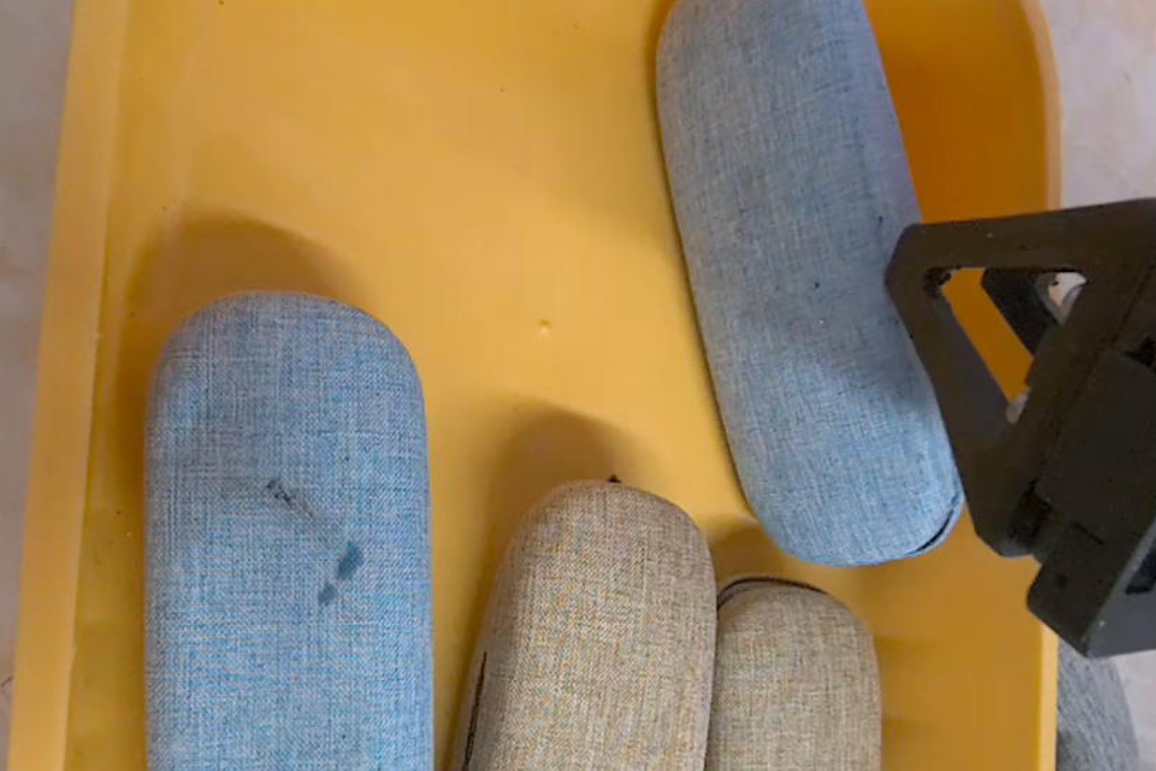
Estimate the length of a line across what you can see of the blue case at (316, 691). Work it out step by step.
Actual size ≈ 5.7 cm
Edges: (146, 694), (431, 690)
Size in pixels = sqrt((431 - 146)^2 + (694 - 690)^2) = 285 px
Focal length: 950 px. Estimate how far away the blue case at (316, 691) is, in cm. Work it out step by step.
Distance from the camera = focal length * actual size / size in pixels = 950 * 5.7 / 285 = 19.0 cm
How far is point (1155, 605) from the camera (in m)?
0.165
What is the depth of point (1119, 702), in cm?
32.3
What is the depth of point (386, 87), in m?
0.240
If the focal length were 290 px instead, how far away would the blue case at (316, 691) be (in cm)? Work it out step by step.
Distance from the camera = focal length * actual size / size in pixels = 290 * 5.7 / 285 = 5.8 cm
